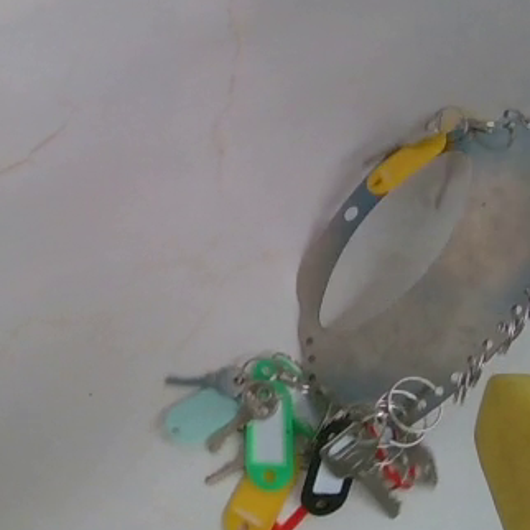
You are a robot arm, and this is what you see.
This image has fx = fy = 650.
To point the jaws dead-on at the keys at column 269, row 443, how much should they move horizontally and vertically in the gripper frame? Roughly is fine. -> Right 4 cm, then down 18 cm
